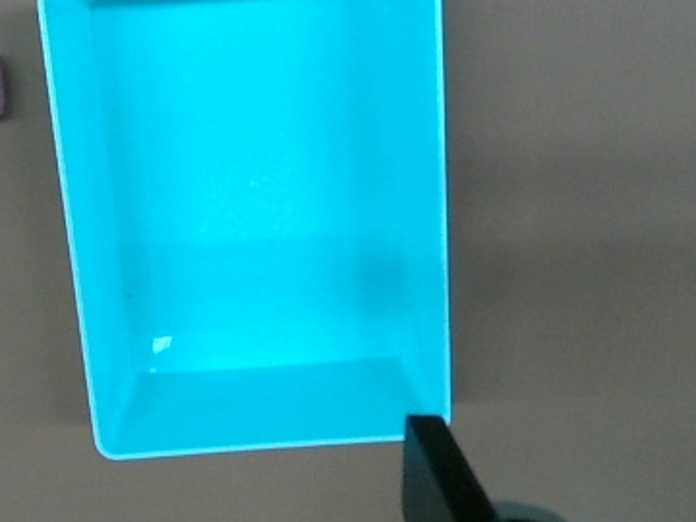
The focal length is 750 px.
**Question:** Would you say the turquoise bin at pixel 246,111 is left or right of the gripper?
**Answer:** right

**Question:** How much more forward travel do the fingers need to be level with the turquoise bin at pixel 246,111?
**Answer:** 15.5 in

